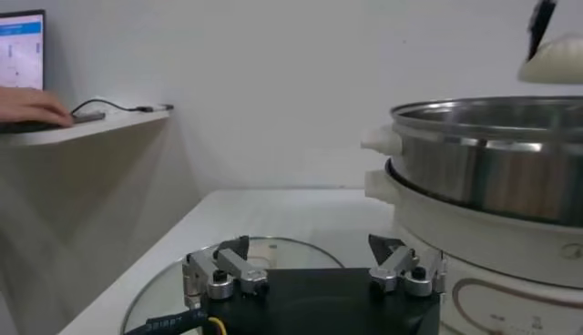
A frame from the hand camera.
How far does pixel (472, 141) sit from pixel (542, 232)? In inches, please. 3.4
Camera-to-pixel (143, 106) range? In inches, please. 26.9
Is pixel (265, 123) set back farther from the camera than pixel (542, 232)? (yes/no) Yes
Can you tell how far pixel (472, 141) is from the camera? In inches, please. 9.6
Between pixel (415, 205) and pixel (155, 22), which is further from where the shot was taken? pixel (155, 22)
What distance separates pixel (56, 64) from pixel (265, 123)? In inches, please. 21.5
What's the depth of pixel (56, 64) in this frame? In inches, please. 29.1
